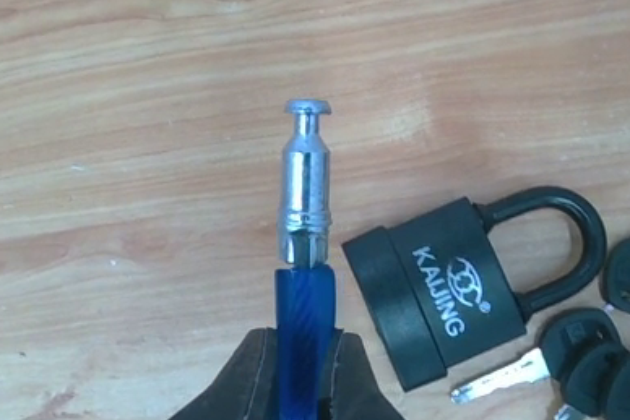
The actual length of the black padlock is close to 3.5 in.
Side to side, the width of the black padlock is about 2.0 in.
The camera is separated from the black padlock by 9.2 in.
